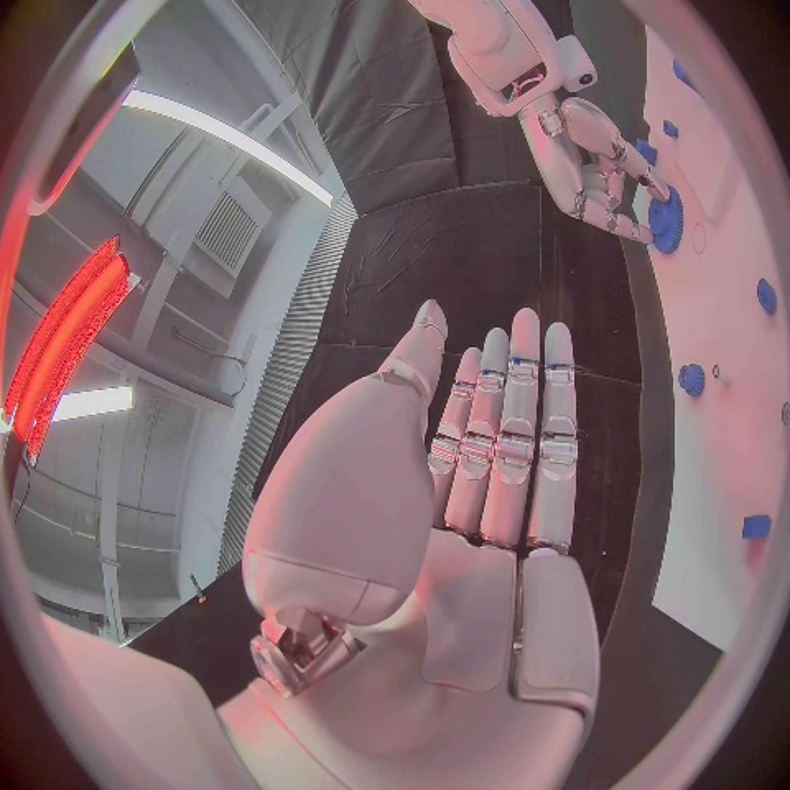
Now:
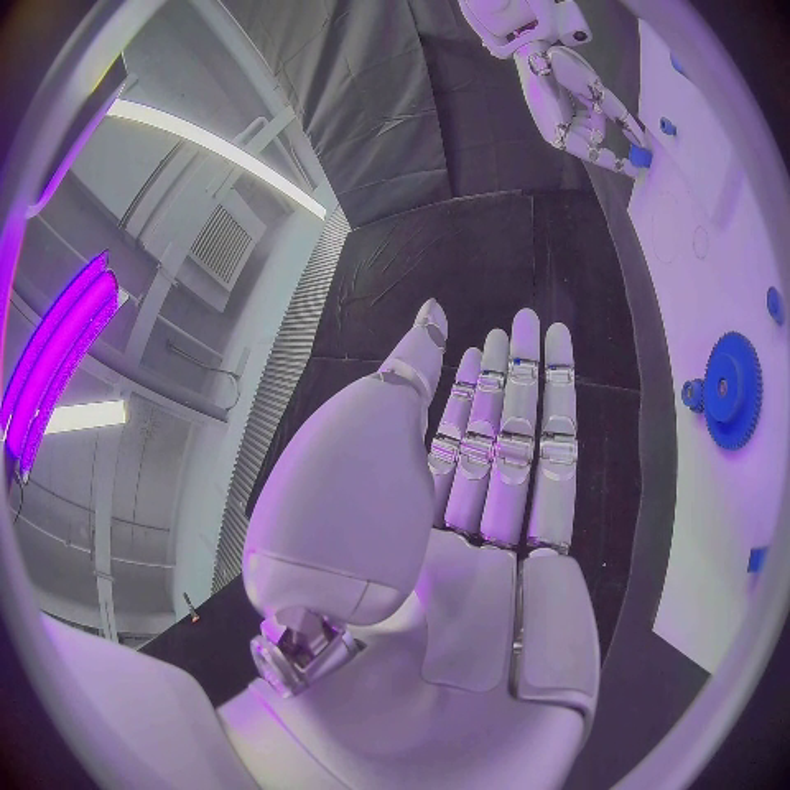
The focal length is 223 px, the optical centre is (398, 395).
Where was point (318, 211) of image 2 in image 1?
[324, 198]
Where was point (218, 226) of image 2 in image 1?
[224, 212]
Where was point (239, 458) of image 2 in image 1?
[246, 443]
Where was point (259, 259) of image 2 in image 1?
[265, 245]
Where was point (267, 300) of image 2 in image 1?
[273, 286]
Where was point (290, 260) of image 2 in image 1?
[296, 247]
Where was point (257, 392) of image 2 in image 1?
[263, 377]
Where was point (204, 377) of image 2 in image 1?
[211, 363]
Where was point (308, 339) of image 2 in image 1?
[315, 325]
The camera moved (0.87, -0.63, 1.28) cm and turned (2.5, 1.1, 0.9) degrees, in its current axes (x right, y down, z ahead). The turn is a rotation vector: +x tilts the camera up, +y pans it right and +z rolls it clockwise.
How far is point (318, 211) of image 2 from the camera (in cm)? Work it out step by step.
In image 1: (324, 198)
Lens distortion: too large to triangulate
Depth ≈ 171.0 cm
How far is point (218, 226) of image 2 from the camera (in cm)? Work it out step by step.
In image 1: (224, 212)
Lens distortion: too large to triangulate
Depth ≈ 144.4 cm
